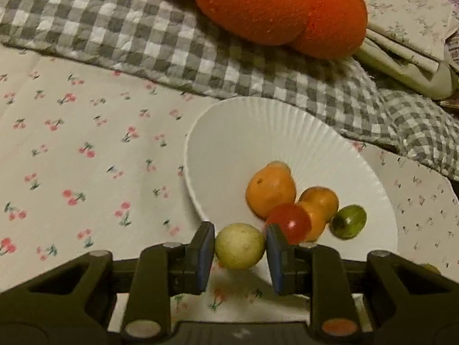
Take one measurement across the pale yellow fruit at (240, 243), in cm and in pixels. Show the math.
Real size: about 2.2 cm
Opposite edges: (240, 222), (240, 270)
Size in pixels = 270 - 222 = 48 px
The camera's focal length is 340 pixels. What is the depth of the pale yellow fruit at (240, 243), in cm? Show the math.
Depth = focal length * real size / size in pixels = 340 * 2.2 / 48 = 15.6 cm
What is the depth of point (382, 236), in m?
0.286
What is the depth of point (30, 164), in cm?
22.0
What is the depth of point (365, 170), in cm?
34.1
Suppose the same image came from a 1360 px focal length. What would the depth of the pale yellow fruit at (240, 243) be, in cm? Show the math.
Depth = focal length * real size / size in pixels = 1360 * 2.2 / 48 = 62.3 cm
